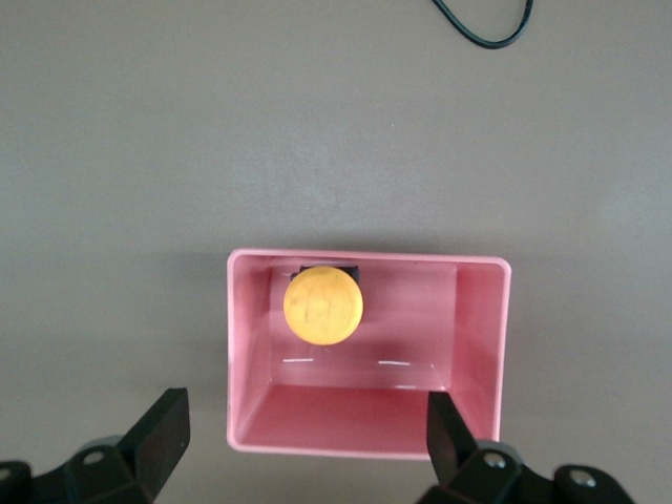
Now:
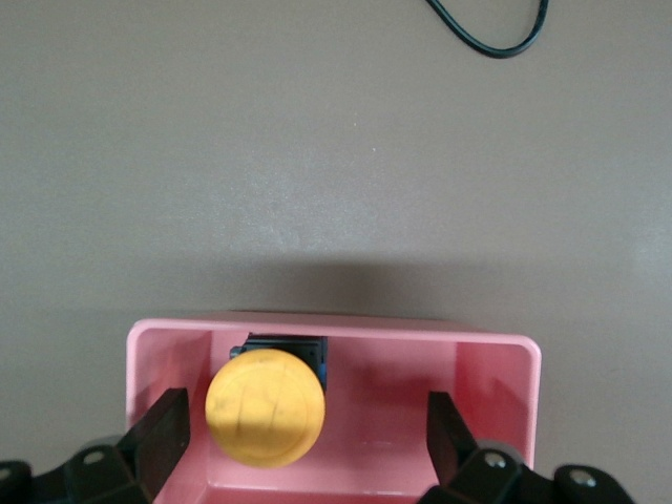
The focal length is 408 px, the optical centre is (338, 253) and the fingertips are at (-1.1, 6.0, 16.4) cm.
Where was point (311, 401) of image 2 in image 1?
[354, 299]
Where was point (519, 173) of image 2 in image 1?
[507, 142]
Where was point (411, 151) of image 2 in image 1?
[421, 126]
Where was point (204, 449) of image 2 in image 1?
[267, 355]
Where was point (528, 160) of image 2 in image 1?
[515, 131]
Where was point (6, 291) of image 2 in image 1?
[116, 240]
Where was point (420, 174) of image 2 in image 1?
[429, 144]
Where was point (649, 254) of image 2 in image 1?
[610, 205]
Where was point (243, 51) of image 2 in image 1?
[288, 48]
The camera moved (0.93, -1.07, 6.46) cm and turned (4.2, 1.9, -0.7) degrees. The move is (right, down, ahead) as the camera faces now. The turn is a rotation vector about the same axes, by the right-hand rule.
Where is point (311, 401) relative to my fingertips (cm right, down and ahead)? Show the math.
In image 1: (354, 299)
Lens distortion: small
Corrected for the turn = (354, 299) rotated by (-4.2, -1.9, 0.7) degrees = (340, 330)
Parallax in y = 330 - 401 = -71 px
Pixels from centre = 330 - 253 = 77 px
Depth = (focal length × move down - pixels from centre × move ahead) / parallax = (408 × (-1.07) - 77 × 6.46) / (-71) = (-436.56 - 497.42) / (-71) = -933.98 / (-71) = 13.2 cm
Right of the camera = (x - centre x) × depth / focal length = (311 - 338) × 13.2 / 408 = -0.9 cm
Down from the camera = (y - centre y) × depth / focal length = (401 - 253) × 13.2 / 408 = 4.8 cm
Offset = (right, down, depth) - fingertips = (-0.9, 4.8, 13.2) - (-1.1, 6.0, 16.4) = (0.2, -1.2, -3.2) cm
Is that point where the fingertips would close? maybe
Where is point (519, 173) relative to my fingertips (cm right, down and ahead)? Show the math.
In image 1: (507, 142)
Lens distortion: small
Corrected for the turn = (507, 142) rotated by (-4.2, -1.9, 0.7) degrees = (490, 177)
Parallax in x = 490 - 519 = -29 px
Pixels from centre = 490 - 338 = 152 px
Depth = (focal length × move right - pixels from centre × move ahead) / parallax = (408 × 0.93 - 152 × 6.46) / (-29) = (379.44 - 981.92) / (-29) = -602.48 / (-29) = 20.8 cm
Right of the camera = (x - centre x) × depth / focal length = (519 - 338) × 20.8 / 408 = 9.2 cm
Down from the camera = (y - centre y) × depth / focal length = (173 - 253) × 20.8 / 408 = -4.1 cm
Offset = (right, down, depth) - fingertips = (9.2, -4.1, 20.8) - (-1.1, 6.0, 16.4) = (10.3, -10.1, 4.4) cm
Is that point where the fingertips would close? no
